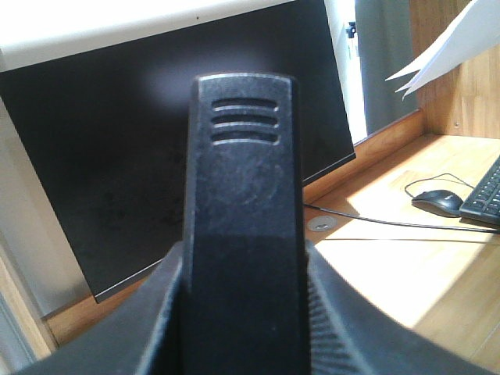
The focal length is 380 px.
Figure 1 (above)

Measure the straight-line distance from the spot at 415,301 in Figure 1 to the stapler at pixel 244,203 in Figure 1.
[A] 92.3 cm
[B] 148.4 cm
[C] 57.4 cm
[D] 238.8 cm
[C] 57.4 cm
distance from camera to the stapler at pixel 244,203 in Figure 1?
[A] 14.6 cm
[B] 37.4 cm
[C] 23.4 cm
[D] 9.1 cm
[D] 9.1 cm
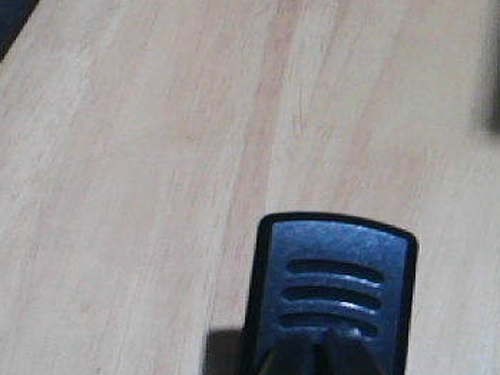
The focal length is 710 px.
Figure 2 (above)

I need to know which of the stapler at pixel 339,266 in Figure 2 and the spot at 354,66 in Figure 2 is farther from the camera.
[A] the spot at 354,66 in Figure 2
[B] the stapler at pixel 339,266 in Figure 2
[A] the spot at 354,66 in Figure 2
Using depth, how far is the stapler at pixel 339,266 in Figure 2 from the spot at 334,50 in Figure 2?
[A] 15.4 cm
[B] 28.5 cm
[A] 15.4 cm
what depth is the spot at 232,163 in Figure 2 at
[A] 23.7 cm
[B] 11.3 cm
[A] 23.7 cm
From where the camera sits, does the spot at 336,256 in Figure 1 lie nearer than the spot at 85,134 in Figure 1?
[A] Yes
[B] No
[B] No
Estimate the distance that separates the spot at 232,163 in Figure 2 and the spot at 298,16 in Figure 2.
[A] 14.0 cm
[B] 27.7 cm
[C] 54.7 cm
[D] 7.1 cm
[D] 7.1 cm
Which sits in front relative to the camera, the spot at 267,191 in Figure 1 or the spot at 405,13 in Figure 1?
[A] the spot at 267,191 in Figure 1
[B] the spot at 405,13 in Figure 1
[A] the spot at 267,191 in Figure 1
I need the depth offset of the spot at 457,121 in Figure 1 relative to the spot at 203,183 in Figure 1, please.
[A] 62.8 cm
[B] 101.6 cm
[B] 101.6 cm
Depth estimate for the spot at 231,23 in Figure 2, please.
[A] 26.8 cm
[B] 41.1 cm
[A] 26.8 cm
